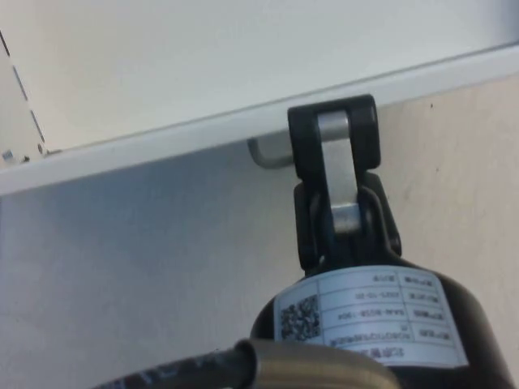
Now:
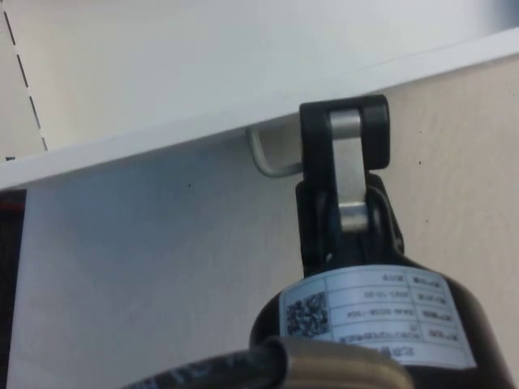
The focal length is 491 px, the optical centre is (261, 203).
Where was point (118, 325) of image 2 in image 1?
[107, 280]
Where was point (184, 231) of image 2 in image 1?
[175, 181]
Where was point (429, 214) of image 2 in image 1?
[440, 163]
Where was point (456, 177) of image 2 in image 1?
[470, 122]
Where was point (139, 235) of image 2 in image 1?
[126, 185]
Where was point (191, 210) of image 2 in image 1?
[183, 158]
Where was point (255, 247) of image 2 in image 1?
[251, 199]
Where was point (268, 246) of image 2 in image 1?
[266, 198]
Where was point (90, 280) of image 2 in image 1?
[75, 234]
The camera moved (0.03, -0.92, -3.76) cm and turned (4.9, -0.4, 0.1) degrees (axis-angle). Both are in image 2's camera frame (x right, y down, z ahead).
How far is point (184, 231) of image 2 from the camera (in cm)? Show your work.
Match in image 1: (175, 181)
Lens distortion: small
With the camera's turn undone = (175, 181) rotated by (-4.9, 0.4, -0.1) degrees = (179, 223)
Parallax in y = 223 - 231 = -8 px, too small to triangulate
Estimated depth ~ 52.8 cm
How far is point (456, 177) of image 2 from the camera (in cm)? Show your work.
Match in image 1: (470, 122)
Lens distortion: small
With the camera's turn undone = (470, 122) rotated by (-4.9, 0.4, -0.1) degrees = (472, 164)
Parallax in x = 472 - 456 = 16 px
Pixels from centre = 472 - 261 = 211 px
Depth = (focal length * move right - pixels from centre * move ahead) / parallax = (491 * 0.03 - 211 * (-3.76)) / 16 = (14.73 - (-793.36)) / 16 = 808.09 / 16 = 50.5 cm
